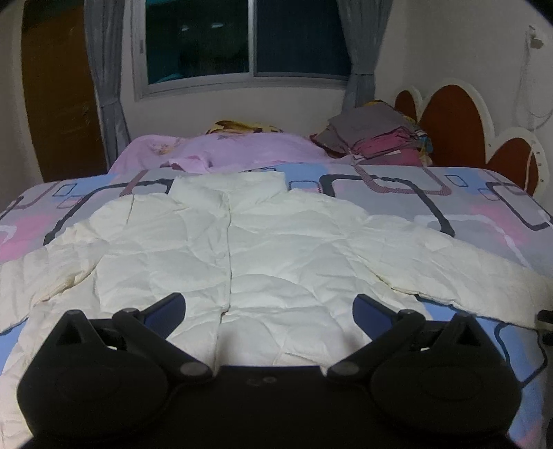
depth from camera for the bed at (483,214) That's 18.1 in.
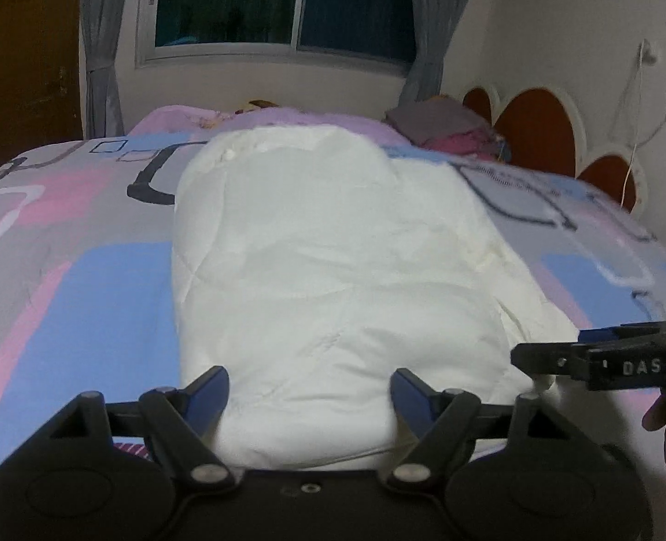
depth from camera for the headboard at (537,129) That's 56.3 in.
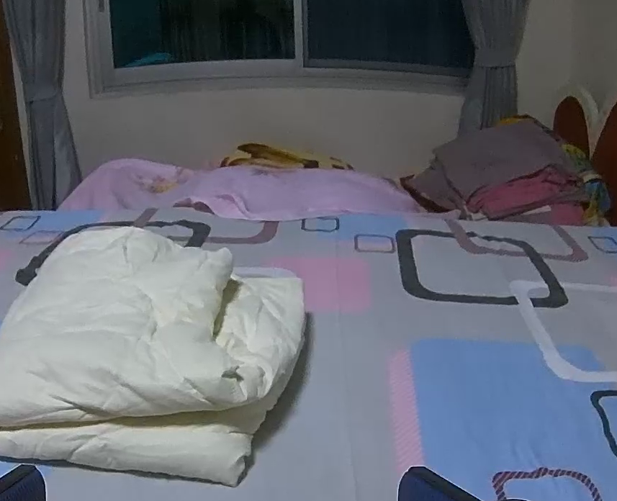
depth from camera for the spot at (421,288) That's 28.8 in.
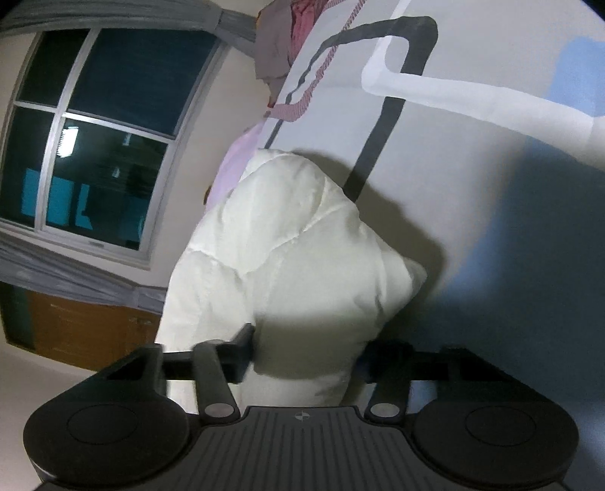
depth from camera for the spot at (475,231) That's 4.3 in.
